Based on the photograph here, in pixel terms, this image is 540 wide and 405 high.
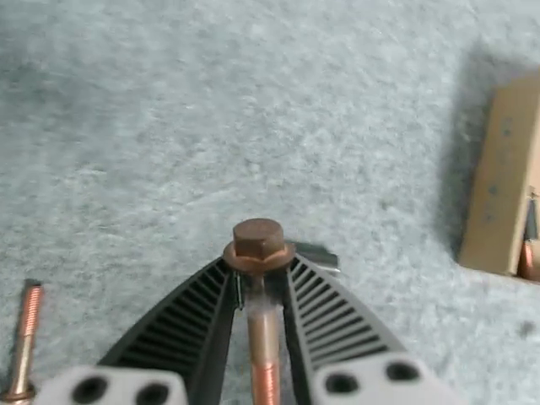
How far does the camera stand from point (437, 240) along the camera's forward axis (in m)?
0.299

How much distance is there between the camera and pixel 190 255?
0.263m

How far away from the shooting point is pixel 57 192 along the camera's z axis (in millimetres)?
250

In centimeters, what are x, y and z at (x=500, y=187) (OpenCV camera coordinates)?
(16.6, -1.0, 27.6)

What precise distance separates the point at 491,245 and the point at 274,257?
8.58 inches

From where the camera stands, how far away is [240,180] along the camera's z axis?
0.892 feet

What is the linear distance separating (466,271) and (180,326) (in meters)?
0.274

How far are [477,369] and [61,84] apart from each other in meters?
0.371

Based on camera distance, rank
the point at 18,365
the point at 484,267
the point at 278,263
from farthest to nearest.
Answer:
the point at 484,267 > the point at 18,365 > the point at 278,263

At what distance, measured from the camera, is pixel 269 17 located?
280mm

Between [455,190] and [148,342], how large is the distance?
0.279 metres

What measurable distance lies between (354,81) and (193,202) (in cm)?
15.2

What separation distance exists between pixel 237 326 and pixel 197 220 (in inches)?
3.14

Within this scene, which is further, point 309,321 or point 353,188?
point 353,188

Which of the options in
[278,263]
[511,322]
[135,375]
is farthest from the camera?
[511,322]

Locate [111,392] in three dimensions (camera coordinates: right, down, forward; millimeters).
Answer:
(-29, 35, 70)

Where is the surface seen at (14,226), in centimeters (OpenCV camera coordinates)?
(-16.4, 1.6, 24.5)

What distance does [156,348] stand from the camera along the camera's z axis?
87 millimetres

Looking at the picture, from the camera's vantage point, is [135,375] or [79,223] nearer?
[135,375]

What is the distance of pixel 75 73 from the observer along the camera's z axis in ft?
0.836

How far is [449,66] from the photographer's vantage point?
0.306 metres

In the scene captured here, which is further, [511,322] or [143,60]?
[511,322]

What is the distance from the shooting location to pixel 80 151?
0.253 meters
